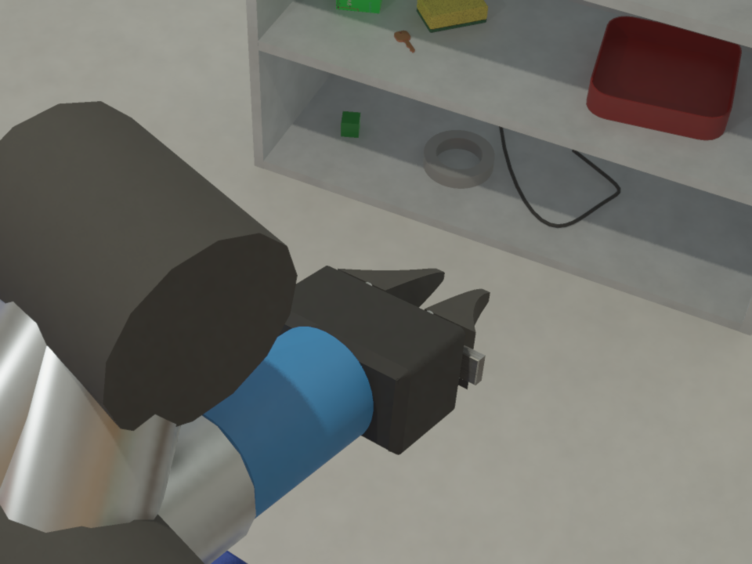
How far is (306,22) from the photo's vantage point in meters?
1.872

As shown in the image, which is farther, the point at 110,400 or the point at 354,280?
the point at 354,280

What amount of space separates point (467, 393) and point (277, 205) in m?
0.463

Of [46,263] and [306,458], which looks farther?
[306,458]

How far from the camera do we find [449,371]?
21.03 inches

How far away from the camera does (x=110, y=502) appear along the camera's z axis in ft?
1.304

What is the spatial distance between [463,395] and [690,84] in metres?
0.562

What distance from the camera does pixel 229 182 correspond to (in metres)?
2.002

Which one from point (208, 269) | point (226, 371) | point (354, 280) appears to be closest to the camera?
point (208, 269)

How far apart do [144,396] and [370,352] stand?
0.142 metres

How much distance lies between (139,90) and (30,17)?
302 mm

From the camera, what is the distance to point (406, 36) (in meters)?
1.851

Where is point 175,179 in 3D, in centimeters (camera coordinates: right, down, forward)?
(-6.4, -3.2, 39.3)

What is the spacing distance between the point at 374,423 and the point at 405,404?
0.019 meters

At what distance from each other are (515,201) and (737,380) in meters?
0.448

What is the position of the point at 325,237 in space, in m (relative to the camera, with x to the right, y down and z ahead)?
(-0.079, -0.069, 1.926)

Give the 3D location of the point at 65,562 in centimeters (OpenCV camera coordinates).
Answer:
(-9.7, 8.7, 38.6)

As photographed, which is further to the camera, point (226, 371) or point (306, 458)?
point (306, 458)

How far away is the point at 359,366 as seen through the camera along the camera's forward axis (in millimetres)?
509

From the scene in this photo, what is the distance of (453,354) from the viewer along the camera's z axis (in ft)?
1.741

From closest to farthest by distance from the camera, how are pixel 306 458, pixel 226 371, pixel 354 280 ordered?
pixel 226 371
pixel 306 458
pixel 354 280

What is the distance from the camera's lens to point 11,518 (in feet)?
1.296

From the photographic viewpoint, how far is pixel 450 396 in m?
0.545
